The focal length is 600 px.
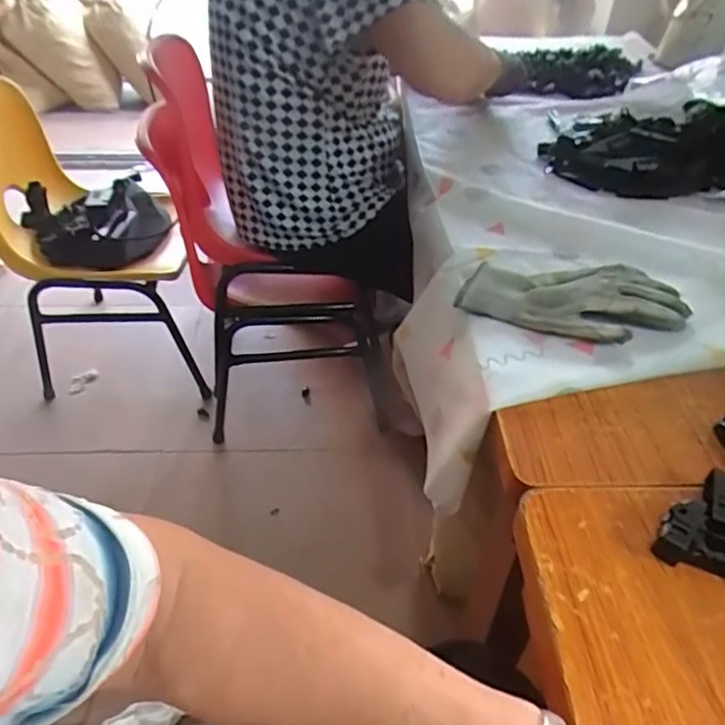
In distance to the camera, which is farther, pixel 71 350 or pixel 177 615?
pixel 71 350

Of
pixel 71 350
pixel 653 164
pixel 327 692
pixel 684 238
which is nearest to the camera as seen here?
pixel 327 692

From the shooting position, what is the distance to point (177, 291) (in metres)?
1.43

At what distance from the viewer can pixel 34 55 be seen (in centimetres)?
219.8

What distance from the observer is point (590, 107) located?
3.392 ft

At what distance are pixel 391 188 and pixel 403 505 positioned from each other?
54.3 centimetres

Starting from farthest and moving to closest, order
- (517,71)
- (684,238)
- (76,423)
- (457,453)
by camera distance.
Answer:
1. (76,423)
2. (517,71)
3. (684,238)
4. (457,453)

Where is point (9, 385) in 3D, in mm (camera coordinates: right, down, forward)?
(-847, 55, 1444)

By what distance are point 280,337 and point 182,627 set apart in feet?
2.69

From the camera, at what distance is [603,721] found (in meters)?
0.34

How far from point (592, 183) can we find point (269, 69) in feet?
1.53

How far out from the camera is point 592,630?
0.37 meters

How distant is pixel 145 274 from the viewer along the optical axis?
110.8 centimetres

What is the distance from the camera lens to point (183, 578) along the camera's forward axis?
310 mm

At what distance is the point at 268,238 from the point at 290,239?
43 mm

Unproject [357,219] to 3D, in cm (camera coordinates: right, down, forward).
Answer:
(-0.7, -22.2, 94.0)

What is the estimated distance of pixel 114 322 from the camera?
1194 mm

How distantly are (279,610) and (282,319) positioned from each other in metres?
0.78

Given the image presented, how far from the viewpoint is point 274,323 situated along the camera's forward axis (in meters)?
1.06

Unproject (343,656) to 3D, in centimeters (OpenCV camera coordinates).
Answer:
(-1.0, 14.6, 29.8)

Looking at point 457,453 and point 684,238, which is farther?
point 684,238

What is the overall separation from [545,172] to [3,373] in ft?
4.31

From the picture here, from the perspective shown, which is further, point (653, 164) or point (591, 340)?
point (653, 164)
